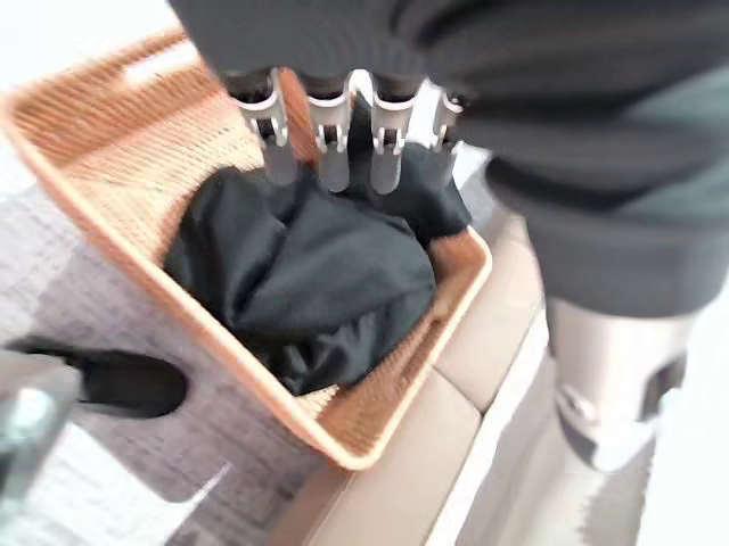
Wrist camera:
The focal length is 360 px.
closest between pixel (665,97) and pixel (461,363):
Pixel (665,97).
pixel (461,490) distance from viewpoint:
0.34 m.
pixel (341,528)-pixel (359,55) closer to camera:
Pixel (359,55).
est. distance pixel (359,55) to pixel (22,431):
0.33 m.
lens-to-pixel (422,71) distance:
0.06 m.
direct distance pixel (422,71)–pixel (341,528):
0.36 m.
